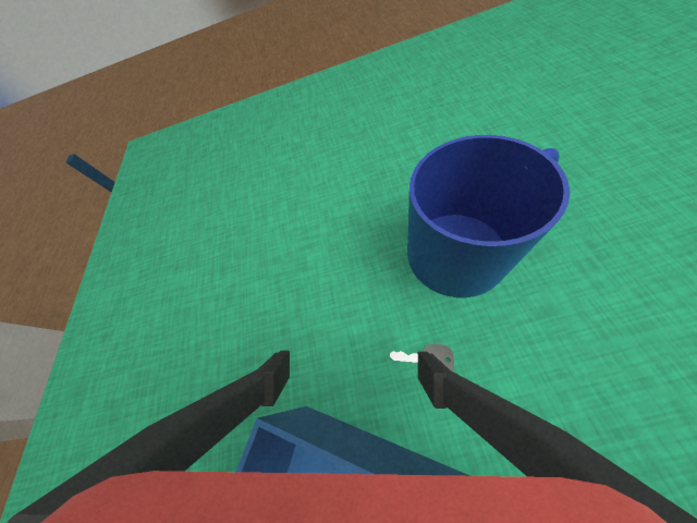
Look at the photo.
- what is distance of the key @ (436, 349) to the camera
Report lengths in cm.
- Roughly 20 centimeters
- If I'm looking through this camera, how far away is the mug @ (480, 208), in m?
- Roughly 0.23 meters
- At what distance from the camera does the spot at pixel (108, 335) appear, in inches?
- Roughly 11 inches
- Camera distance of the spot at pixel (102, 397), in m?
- Roughly 0.24 meters
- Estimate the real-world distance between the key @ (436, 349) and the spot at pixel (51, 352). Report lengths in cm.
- Roughly 135 centimeters
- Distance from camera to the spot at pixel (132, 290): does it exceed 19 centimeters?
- Yep
